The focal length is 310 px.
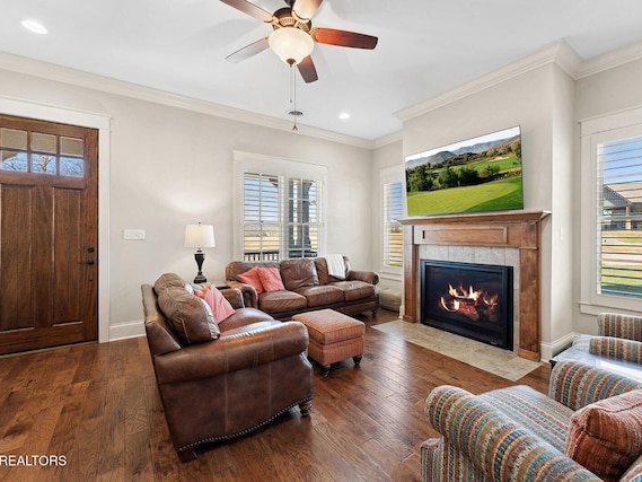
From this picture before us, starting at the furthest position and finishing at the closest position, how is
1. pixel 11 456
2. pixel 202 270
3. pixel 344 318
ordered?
pixel 202 270
pixel 344 318
pixel 11 456

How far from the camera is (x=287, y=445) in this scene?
1837 mm

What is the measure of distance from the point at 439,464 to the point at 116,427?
200 centimetres

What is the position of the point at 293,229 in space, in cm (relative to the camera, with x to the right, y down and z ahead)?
(-44, -18, 498)

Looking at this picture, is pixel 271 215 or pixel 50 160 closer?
pixel 50 160

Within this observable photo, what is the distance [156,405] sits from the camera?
7.45 feet

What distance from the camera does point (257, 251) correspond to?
4619mm

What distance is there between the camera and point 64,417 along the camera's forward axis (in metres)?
2.14

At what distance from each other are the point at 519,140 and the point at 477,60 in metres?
0.92

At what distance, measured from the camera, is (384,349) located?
3339 mm

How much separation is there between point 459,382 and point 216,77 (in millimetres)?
3955

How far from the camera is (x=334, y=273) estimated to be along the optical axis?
4828mm

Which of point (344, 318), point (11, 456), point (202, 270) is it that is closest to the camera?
point (11, 456)

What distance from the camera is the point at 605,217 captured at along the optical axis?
300cm

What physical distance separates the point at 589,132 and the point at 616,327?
2.10 meters

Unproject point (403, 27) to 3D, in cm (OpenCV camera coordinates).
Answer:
(70, -182, 259)

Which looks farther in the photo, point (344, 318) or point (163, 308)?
point (344, 318)

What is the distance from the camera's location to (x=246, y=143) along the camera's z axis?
4.51 metres

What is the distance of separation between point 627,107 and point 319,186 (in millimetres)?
3805

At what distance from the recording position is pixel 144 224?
3805 mm

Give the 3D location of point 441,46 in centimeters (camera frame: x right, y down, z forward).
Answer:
(114, -183, 286)

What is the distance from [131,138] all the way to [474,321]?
4.63m

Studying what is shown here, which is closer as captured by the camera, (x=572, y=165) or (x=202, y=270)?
(x=572, y=165)
